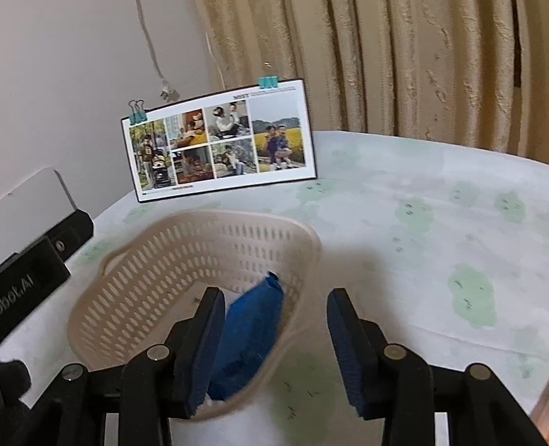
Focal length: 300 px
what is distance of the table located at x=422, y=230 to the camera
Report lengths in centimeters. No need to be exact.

29 cm

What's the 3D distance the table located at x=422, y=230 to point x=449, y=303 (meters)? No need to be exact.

0.10 m

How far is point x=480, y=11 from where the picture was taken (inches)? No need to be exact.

18 in

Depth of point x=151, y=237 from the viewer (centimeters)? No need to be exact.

25 cm

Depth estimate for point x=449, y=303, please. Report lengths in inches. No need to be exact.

8 in

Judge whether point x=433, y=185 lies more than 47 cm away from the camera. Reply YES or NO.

NO

